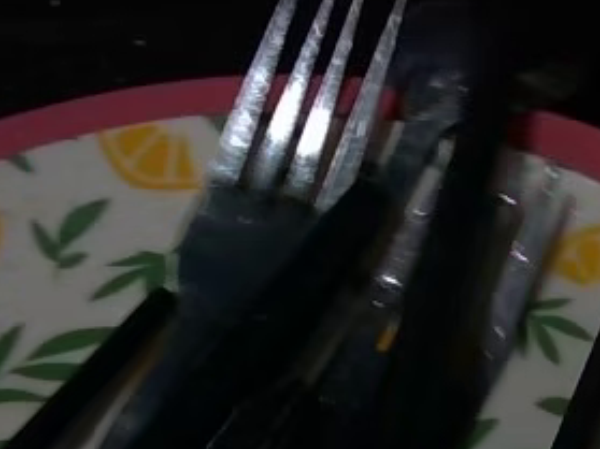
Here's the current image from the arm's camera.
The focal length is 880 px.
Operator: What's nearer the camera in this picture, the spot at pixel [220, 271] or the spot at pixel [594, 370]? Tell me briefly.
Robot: Should be the spot at pixel [594, 370].
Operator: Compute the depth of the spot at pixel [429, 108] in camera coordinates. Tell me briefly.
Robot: Close to 0.157 m.
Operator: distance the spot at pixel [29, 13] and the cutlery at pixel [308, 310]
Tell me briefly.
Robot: It comes to 0.122 m.
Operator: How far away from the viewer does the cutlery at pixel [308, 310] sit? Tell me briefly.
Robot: The cutlery at pixel [308, 310] sits about 0.132 m away.
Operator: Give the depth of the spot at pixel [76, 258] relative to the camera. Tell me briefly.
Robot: Estimated at 0.149 m.
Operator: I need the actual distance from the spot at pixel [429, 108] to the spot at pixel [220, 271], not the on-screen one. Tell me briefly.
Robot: Best guess: 0.048 m.
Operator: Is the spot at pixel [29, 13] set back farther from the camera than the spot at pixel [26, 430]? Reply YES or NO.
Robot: YES
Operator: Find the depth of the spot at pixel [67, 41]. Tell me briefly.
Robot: The camera is 0.208 m from the spot at pixel [67, 41].
